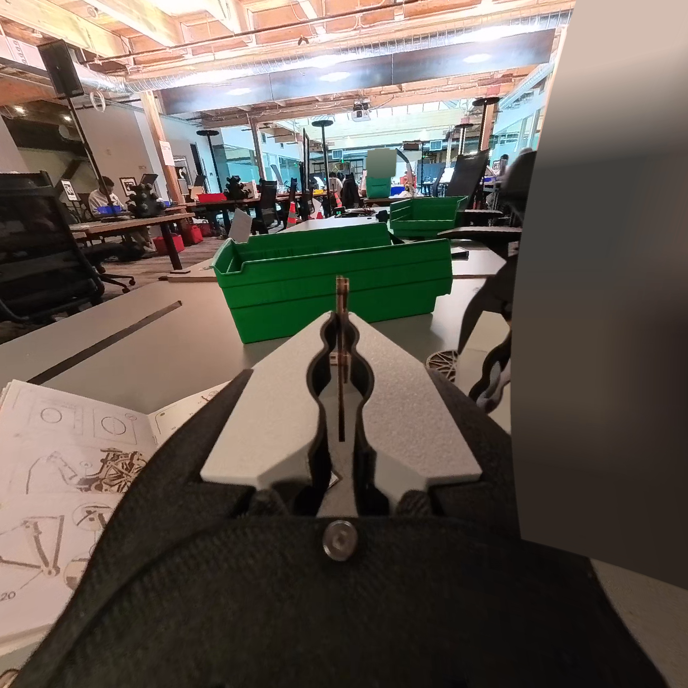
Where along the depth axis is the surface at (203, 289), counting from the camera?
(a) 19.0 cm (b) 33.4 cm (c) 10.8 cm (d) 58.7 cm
d
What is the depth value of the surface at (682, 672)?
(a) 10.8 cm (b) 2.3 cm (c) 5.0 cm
a
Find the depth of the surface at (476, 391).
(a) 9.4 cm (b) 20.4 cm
b
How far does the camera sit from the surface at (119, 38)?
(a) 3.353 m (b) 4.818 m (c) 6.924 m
b
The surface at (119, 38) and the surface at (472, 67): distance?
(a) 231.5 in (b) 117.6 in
a
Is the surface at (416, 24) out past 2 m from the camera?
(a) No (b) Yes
b
